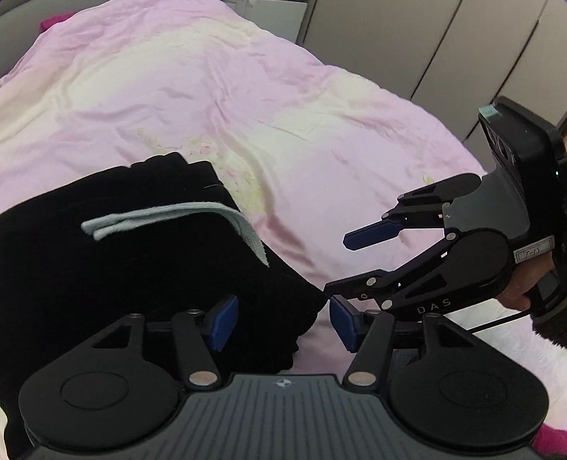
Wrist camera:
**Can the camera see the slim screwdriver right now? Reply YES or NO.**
NO

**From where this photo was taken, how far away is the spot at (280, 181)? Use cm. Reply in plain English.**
It's 29.0 cm away.

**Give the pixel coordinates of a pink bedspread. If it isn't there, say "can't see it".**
(282, 101)

